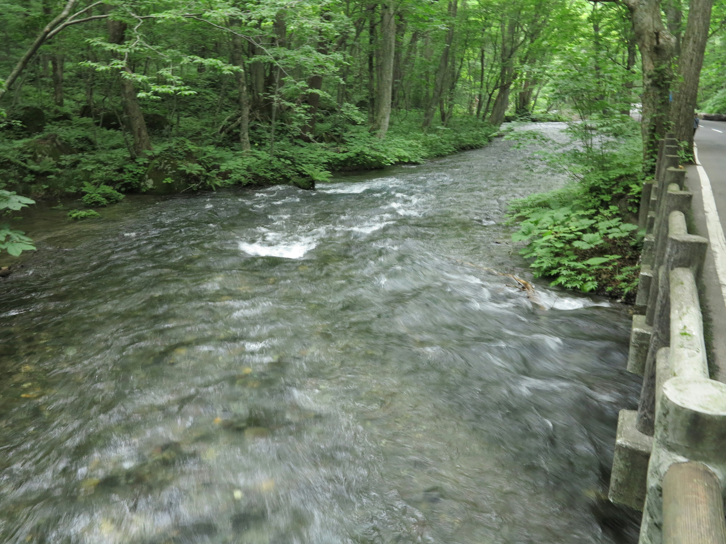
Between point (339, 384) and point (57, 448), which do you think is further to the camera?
point (339, 384)

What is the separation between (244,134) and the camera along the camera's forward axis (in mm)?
16062

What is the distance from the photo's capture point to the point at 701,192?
336 inches

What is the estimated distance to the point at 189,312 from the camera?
632cm

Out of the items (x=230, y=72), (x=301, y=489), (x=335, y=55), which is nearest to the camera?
(x=301, y=489)

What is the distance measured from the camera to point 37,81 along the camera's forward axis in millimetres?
18516

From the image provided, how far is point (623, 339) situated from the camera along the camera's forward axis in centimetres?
582

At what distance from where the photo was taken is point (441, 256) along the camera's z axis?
8.91m

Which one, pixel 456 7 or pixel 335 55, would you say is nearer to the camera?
pixel 335 55

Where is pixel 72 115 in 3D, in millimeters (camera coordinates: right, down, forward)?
(-10763, -5807, 17203)

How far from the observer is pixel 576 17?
79.0 feet

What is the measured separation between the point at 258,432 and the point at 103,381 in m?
1.88

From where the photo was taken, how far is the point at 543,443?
159 inches

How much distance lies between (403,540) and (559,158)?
911 centimetres

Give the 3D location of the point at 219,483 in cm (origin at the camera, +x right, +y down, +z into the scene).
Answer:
(-110, 162, 356)

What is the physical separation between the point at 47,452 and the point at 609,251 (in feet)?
26.5

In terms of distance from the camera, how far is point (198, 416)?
168 inches

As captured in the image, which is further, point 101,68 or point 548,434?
point 101,68

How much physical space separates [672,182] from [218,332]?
5.52 metres

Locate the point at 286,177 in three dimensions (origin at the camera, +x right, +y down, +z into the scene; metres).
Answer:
(-2.55, -3.15, 15.49)

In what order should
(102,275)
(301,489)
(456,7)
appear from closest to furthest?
(301,489), (102,275), (456,7)

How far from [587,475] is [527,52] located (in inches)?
1162

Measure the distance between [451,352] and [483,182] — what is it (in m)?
11.6
